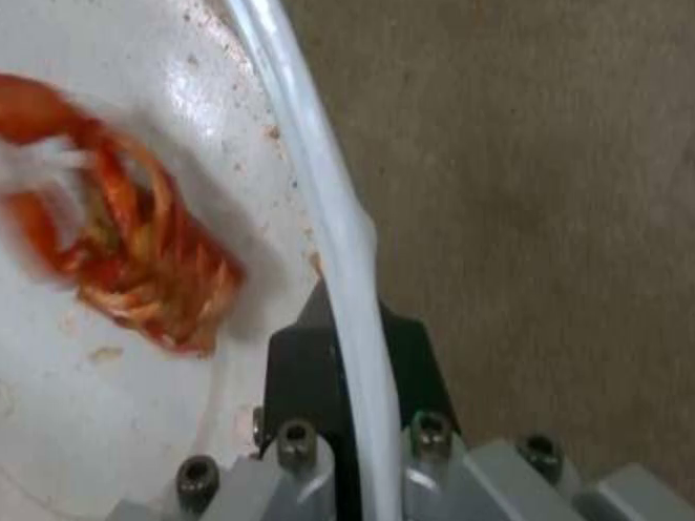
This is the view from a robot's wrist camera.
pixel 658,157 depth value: 0.662 meters
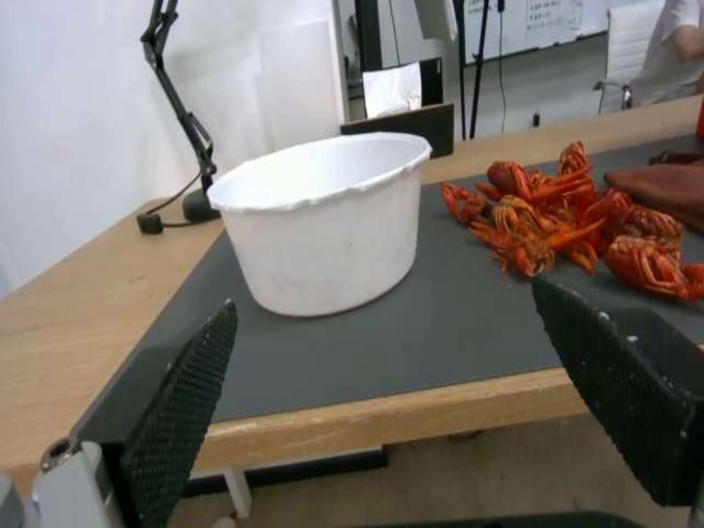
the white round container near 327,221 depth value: 0.307 meters
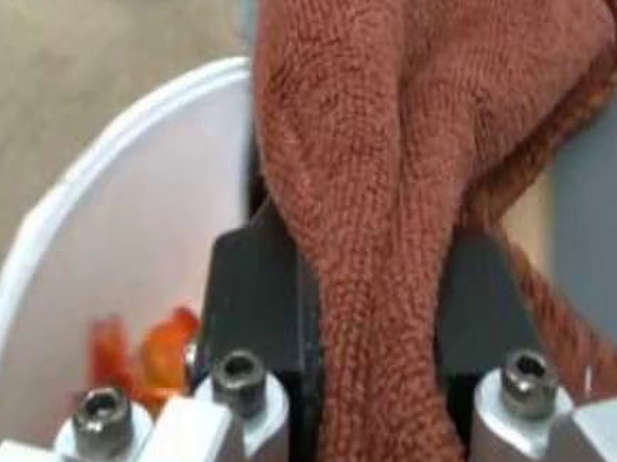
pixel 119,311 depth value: 0.278 meters
